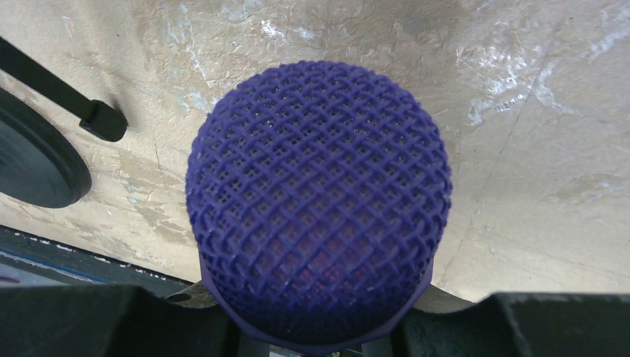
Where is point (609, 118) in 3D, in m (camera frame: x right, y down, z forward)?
(0.099, -0.022, 0.110)

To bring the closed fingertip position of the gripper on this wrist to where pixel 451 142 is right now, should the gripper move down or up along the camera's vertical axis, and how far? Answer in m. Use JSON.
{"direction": "up", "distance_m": 0.043}

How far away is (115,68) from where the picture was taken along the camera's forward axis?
0.15 m

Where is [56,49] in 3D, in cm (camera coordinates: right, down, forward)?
(-12.3, -6.2, 14.8)

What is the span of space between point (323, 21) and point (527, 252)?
15.4 cm

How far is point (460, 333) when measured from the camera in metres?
0.04

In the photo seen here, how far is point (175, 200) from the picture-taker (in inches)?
8.60

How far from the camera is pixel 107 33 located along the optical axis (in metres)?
0.14

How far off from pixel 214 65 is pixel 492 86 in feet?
0.35

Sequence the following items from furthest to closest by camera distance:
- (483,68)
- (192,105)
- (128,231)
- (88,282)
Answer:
(88,282) → (128,231) → (192,105) → (483,68)

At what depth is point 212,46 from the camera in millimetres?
127

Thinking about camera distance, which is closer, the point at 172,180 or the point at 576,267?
the point at 576,267

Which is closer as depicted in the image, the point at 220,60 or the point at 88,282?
the point at 220,60

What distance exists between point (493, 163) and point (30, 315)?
0.479 feet

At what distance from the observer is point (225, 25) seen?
0.12m

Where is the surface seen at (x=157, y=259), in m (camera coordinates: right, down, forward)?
(-0.156, 0.073, 0.304)

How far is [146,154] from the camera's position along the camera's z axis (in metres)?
0.19

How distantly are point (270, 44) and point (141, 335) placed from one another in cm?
10.9

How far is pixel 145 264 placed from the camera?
12.63 inches

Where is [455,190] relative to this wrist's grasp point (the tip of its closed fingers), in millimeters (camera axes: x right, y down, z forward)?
(65, -23, 2)

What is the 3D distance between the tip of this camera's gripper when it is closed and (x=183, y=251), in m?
0.17

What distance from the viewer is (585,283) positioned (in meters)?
0.17

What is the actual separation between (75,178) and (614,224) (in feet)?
0.99

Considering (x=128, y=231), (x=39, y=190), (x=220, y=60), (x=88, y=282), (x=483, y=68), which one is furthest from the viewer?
(x=88, y=282)

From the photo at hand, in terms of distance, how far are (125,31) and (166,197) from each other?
11.5 cm

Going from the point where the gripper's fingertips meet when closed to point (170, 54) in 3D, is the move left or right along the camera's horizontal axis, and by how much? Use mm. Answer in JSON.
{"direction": "left", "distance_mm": 62}

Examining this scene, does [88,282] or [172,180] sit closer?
[172,180]
